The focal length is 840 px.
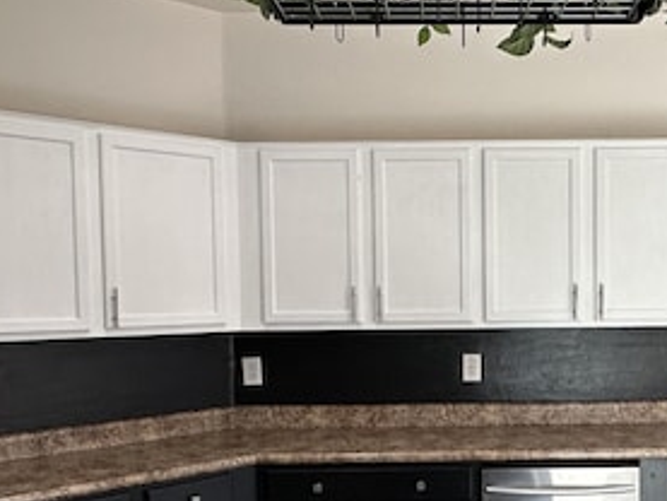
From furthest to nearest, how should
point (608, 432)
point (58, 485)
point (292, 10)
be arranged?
point (608, 432)
point (58, 485)
point (292, 10)

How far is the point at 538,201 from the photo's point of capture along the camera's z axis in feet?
11.4

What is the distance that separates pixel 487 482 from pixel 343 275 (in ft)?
3.52

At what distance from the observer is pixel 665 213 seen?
339cm

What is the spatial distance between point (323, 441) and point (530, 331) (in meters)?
1.06

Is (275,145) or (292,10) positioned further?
(275,145)

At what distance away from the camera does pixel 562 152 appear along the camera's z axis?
346cm

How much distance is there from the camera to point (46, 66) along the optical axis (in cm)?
359

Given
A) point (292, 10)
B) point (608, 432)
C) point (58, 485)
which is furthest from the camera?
point (608, 432)

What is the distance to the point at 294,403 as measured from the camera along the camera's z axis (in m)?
3.87

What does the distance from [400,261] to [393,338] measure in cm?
44

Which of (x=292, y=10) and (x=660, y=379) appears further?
(x=660, y=379)

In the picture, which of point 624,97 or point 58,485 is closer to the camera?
point 58,485

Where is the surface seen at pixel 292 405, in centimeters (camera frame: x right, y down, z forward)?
(-17, 72, 387)

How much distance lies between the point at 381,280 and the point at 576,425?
1091 millimetres

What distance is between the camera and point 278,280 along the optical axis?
12.0 ft

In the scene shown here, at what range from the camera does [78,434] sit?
351 cm

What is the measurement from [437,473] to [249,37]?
2.14 metres

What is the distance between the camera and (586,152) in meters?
3.44

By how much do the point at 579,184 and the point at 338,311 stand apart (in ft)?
3.79

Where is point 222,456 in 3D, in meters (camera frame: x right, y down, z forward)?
(-0.41, 0.79, 3.24)

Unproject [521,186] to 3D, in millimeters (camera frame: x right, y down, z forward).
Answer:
(800, -267, 3486)

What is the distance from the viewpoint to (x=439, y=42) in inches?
151
